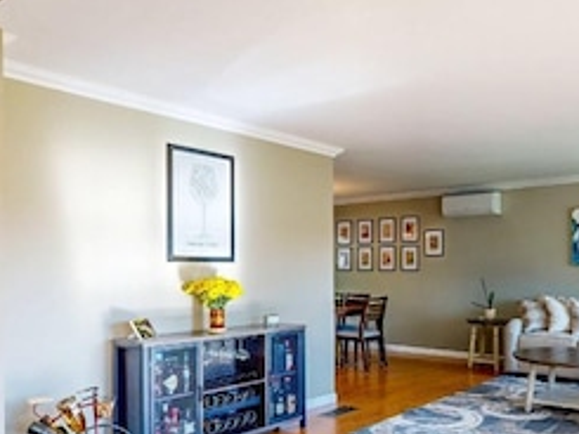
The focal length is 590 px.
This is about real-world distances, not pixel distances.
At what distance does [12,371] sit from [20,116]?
4.66ft

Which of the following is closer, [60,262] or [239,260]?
[60,262]

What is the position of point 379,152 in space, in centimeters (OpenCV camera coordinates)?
(88, -58, 549)

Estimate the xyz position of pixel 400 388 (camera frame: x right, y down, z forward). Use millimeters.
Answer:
(1144, 1737, 5690)

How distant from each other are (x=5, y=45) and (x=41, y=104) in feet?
1.56

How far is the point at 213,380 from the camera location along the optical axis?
4.05 meters

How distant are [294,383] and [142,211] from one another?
1.68 metres

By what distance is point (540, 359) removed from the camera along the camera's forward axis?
442cm

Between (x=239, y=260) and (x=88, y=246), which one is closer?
(x=88, y=246)

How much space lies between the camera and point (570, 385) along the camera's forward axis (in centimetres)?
521

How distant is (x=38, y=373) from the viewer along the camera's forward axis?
3.55 metres

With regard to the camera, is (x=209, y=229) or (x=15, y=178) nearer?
(x=15, y=178)

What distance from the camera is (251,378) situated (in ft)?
13.9

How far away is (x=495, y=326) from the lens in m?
6.45

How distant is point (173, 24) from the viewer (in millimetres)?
2838

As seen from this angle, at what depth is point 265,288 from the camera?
15.8 feet

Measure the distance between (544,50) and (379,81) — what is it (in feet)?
3.15

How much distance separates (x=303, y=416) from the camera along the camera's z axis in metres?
4.42

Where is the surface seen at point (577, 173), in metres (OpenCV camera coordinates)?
(3.29, -0.49, 6.33)

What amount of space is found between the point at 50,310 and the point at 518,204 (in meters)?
5.51

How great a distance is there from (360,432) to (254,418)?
78cm
